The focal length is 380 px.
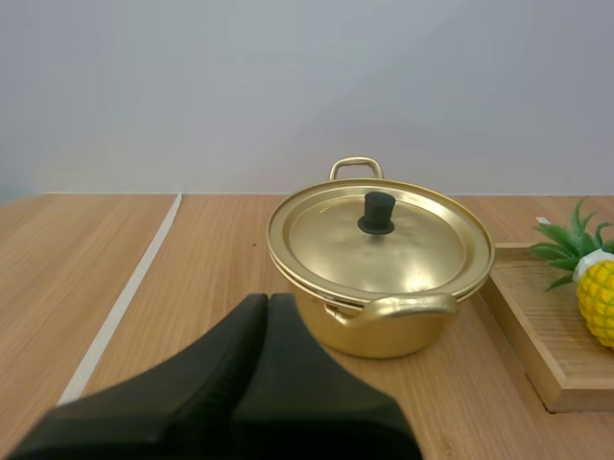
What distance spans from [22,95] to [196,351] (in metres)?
0.49

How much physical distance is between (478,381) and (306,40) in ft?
1.19

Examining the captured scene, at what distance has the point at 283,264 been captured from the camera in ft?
0.83

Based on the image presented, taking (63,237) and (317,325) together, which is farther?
(63,237)

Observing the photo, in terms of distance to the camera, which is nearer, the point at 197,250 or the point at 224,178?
the point at 197,250

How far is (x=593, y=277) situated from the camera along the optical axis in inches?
10.87

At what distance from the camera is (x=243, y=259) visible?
1.235 ft

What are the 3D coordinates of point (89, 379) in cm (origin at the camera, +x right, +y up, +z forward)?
(-15.4, -10.4, 25.3)

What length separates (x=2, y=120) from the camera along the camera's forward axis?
0.44 meters

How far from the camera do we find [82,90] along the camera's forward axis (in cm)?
42.3

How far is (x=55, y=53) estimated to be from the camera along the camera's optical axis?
400mm

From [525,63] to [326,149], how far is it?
0.24 m

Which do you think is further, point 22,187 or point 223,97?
point 22,187

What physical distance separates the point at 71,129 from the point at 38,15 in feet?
0.40

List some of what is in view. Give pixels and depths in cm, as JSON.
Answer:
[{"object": "black knob", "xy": [379, 212], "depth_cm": 27.2}, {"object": "round golden metal pot", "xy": [380, 320], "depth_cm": 19.9}]

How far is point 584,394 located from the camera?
234 mm

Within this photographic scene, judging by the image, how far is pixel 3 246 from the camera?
386 millimetres

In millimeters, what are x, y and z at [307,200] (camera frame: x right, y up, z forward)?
(-6, 25, 331)
